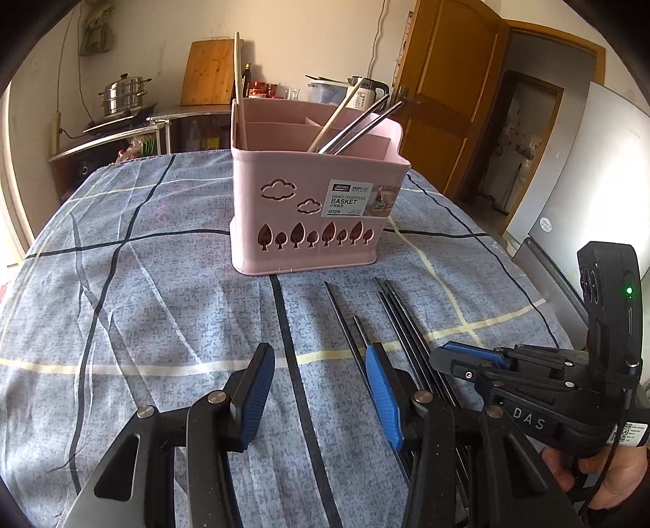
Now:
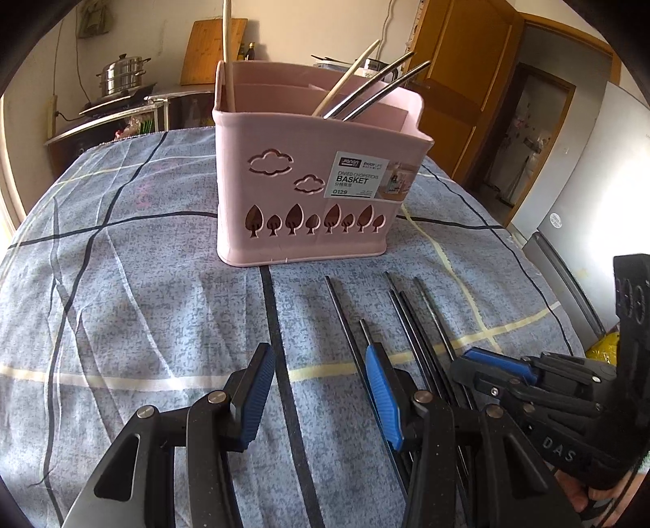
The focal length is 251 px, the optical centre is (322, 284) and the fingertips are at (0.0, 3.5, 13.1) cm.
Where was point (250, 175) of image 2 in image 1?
[261, 200]
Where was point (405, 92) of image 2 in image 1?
[388, 122]
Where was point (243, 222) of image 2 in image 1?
[256, 239]
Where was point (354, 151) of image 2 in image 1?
[344, 178]
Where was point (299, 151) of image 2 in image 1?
[300, 180]
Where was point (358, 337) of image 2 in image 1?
[353, 329]
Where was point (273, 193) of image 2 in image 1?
[280, 214]
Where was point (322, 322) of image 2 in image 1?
[323, 318]
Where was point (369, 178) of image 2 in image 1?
[357, 200]
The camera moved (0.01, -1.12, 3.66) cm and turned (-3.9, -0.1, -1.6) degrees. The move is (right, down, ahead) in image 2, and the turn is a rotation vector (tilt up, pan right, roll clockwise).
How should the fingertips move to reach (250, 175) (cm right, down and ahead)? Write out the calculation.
Same point in image 1: (261, 200)
Lens distortion: too large to triangulate
Depth by eye ≈ 13.1 cm
Right of the camera ≈ -4.2 cm
Down from the camera ≈ -6.3 cm
Offset = (right, down, depth) - fingertips = (-4.2, -6.3, 13.1) - (0.0, 3.5, 13.1) = (-4.2, -9.8, 0.0) cm
Between the fingers? no
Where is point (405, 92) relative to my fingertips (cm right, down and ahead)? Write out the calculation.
Same point in image 1: (388, 122)
Lens distortion: too large to triangulate
Depth by eye ≈ 15.6 cm
Right of the camera ≈ 7.0 cm
Down from the camera ≈ -16.2 cm
Offset = (right, down, depth) - fingertips = (7.0, -16.2, 15.6) - (0.0, 3.5, 13.1) = (7.0, -19.7, 2.5) cm
Between the fingers? no
